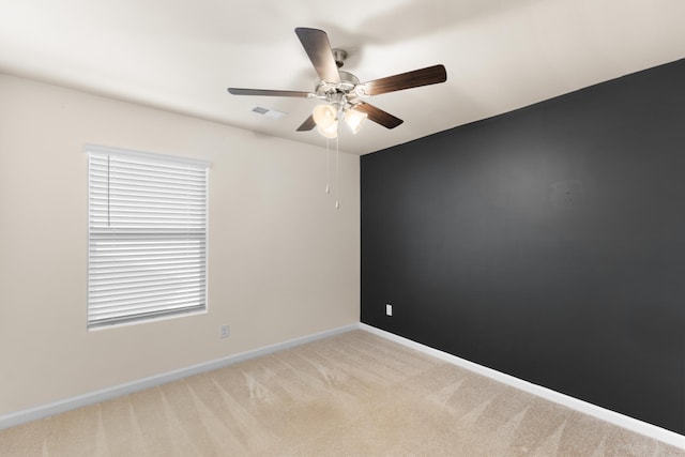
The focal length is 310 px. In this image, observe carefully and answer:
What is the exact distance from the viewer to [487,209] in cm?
297

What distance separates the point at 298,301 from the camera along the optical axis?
368 cm

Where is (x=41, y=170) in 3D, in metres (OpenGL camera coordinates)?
(-2.18, 0.42, -2.27)

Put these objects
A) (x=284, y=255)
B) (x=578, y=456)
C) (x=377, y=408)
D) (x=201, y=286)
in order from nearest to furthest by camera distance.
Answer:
(x=578, y=456), (x=377, y=408), (x=201, y=286), (x=284, y=255)

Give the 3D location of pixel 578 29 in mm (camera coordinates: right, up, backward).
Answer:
(1271, 1072, -1686)

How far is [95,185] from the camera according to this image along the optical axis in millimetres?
2482

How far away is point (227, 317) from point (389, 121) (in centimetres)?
241

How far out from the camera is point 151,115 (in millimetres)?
2711

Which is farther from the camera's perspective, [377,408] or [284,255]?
[284,255]

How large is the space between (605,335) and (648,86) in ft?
5.73

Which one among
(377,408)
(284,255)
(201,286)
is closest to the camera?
(377,408)

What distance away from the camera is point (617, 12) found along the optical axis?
1.55m

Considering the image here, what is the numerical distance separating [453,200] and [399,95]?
1.30 m

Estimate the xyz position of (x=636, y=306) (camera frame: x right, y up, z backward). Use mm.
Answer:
(2015, -536, -2146)

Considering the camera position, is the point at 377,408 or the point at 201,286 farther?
the point at 201,286

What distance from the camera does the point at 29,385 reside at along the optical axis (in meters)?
2.22

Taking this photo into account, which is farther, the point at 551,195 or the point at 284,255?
the point at 284,255

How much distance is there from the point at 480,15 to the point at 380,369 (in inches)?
112

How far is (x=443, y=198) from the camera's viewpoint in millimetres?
3334

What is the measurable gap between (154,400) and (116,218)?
149cm

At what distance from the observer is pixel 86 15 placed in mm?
1570

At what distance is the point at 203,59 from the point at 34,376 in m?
2.51

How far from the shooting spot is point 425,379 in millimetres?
2832
